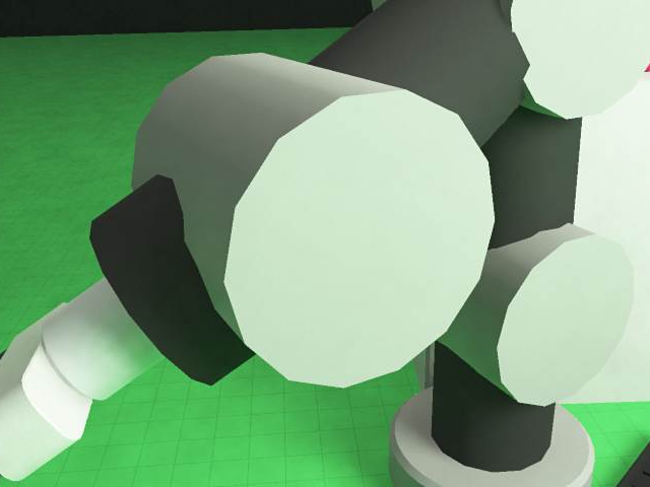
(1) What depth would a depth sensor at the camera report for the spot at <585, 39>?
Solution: 0.326 m
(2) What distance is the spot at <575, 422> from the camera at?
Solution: 0.488 m
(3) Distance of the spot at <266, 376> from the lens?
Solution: 0.616 m
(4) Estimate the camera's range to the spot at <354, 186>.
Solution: 0.223 m
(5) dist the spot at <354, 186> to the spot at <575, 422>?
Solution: 0.345 m
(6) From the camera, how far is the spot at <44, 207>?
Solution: 1.059 m
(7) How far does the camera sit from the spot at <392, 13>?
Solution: 0.298 m
